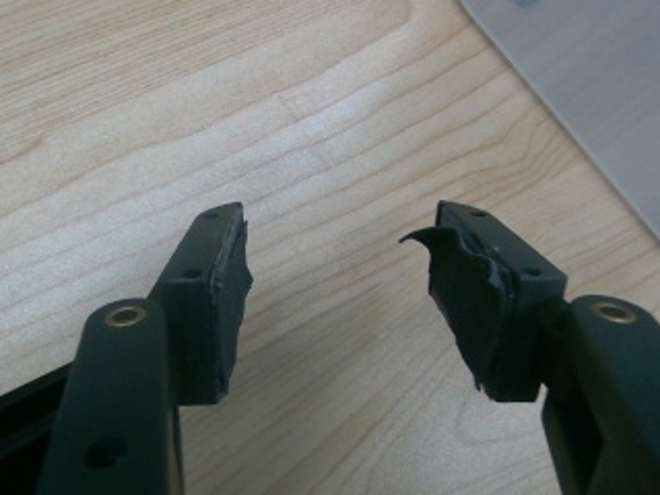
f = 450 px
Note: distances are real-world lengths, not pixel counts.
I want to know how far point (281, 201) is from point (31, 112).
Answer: They're about 3.1 inches apart.
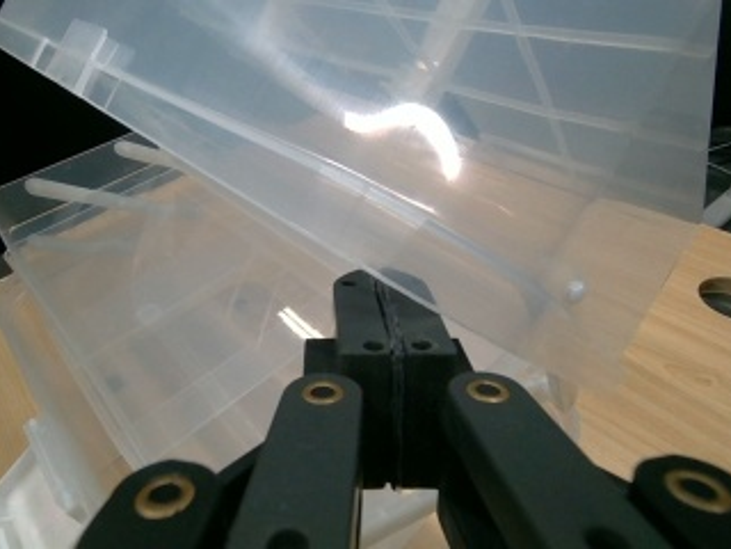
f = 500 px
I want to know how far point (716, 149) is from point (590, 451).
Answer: They're about 73.7 inches apart.
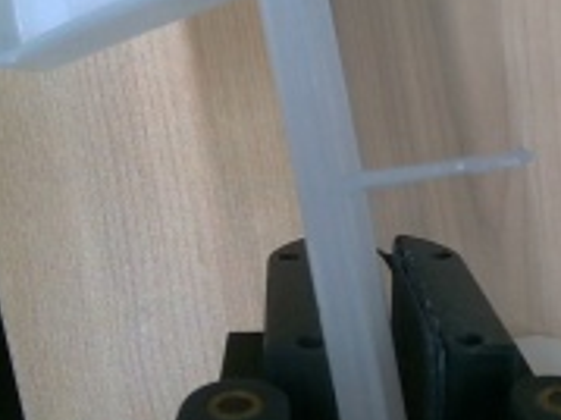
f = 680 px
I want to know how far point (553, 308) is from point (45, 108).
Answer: They're about 5.1 inches apart.
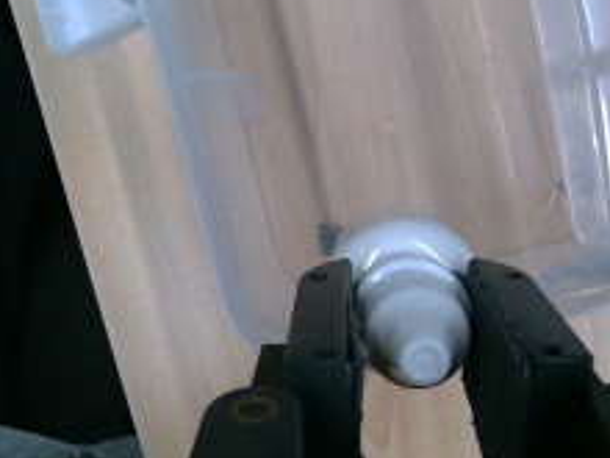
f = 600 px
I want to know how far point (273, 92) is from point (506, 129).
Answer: They're about 4.3 inches apart.
